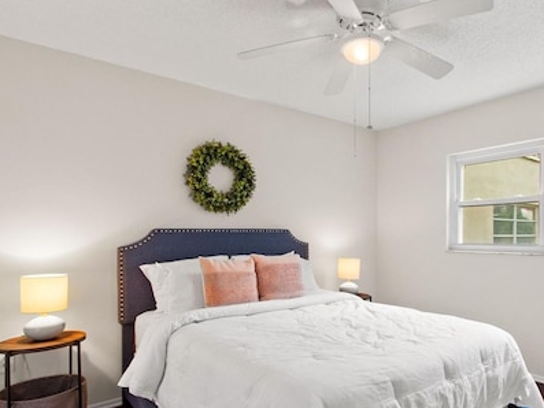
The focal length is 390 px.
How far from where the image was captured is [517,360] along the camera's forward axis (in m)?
1.96

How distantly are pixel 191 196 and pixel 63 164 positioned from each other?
92 cm

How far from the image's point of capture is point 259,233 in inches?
149

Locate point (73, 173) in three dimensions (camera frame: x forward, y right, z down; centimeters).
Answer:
(310, -138, -20)

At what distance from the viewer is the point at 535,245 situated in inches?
126

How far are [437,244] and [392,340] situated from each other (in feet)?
7.57

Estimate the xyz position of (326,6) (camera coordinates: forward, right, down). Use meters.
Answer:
(2.25, 0.32, -1.10)

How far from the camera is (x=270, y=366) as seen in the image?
163cm

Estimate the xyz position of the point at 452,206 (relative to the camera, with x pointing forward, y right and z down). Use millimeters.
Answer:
(3951, 1942, 22)

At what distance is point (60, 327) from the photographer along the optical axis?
2.63 meters

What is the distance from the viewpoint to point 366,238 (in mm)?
4656

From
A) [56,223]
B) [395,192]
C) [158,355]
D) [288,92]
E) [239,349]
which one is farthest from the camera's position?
[395,192]

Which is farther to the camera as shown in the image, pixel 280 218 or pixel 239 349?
pixel 280 218

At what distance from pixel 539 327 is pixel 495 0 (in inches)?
103

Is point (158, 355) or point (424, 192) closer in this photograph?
point (158, 355)

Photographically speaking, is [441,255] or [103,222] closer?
[103,222]

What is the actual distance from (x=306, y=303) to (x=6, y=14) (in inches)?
102

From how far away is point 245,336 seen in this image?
215 centimetres

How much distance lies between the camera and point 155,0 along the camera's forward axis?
2.37 meters

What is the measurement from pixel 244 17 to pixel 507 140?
8.40 feet

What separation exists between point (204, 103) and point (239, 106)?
335 mm

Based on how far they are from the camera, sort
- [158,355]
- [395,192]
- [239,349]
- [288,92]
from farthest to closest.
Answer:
[395,192] → [288,92] → [158,355] → [239,349]

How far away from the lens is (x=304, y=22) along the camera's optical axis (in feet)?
7.98
